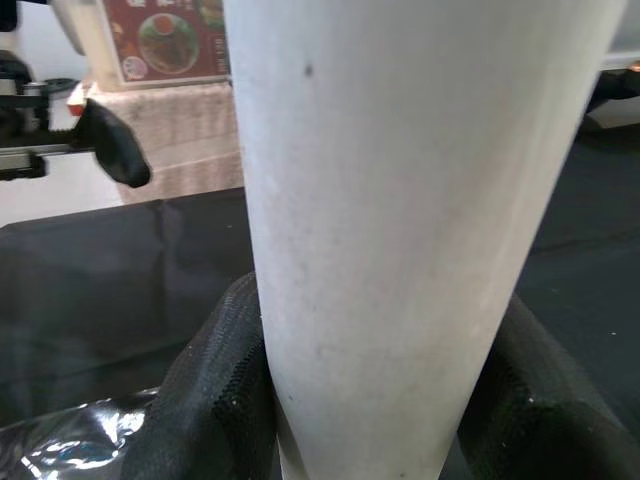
Camera distance of point (568, 25)? (in inches)
=> about 1.6 inches
camera to point (13, 119) distance pls
(in inches)
=> about 8.8 inches
I'd like to know the distance between point (212, 117) and point (133, 215). (in inches)
=> about 13.9 inches
What depth does the camera see point (175, 122) at? (in inches)
=> about 25.8 inches
Tell me the distance from the viewpoint to point (112, 220). (in inches)
=> about 14.1 inches
